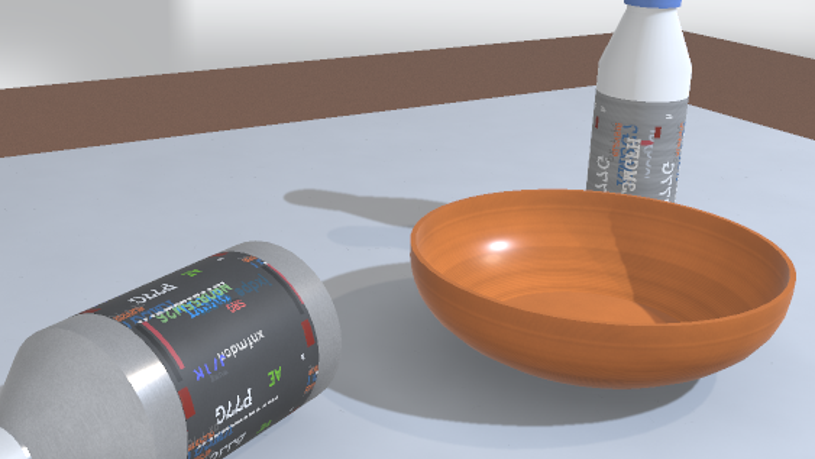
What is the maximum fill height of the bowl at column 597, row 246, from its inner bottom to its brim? 1.7 inches
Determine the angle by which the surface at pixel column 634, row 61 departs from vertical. 22°
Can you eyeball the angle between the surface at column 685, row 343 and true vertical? 7°
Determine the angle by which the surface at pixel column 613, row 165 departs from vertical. 0°
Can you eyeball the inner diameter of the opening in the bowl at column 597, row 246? 6.4 inches
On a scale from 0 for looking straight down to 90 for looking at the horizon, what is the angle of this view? 70°
